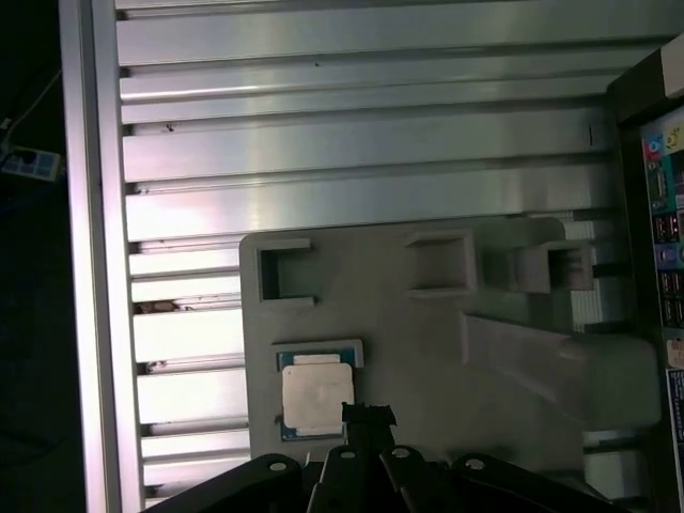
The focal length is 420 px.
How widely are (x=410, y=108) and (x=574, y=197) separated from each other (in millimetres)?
128

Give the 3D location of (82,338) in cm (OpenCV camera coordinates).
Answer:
(-16.9, 5.0, 27.3)

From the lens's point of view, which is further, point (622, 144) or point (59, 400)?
point (59, 400)

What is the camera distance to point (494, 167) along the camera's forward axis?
0.948 feet

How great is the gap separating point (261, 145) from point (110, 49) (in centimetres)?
12.0

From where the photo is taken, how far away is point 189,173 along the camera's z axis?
0.922 feet

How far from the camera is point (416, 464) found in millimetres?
106

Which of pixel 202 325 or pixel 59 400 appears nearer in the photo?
pixel 202 325

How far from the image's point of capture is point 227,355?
0.910ft

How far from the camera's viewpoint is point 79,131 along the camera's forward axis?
0.278 meters

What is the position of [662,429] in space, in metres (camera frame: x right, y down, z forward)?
(0.207, 0.108, 0.270)

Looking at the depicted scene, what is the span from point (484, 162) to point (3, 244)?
4.006 ft

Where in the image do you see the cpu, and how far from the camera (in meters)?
(316,392), 0.258 meters

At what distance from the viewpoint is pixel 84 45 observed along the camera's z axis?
280 mm

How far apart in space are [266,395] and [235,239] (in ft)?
0.339

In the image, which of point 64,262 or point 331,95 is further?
point 64,262

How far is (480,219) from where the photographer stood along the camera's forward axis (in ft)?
0.950

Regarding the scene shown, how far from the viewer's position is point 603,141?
29.1cm
